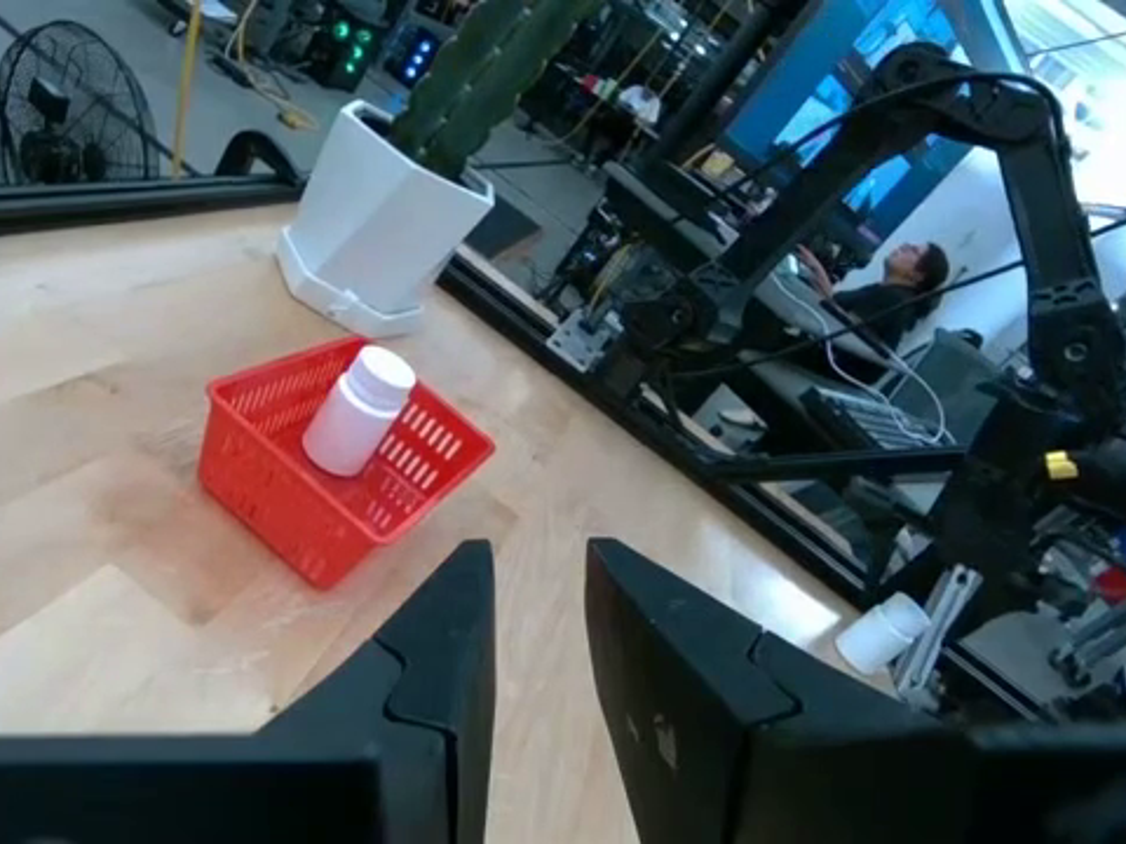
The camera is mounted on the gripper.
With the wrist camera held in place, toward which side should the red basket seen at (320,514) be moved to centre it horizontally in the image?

right

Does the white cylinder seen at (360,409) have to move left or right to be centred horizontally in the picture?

right

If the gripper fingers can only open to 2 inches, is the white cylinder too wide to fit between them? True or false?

false

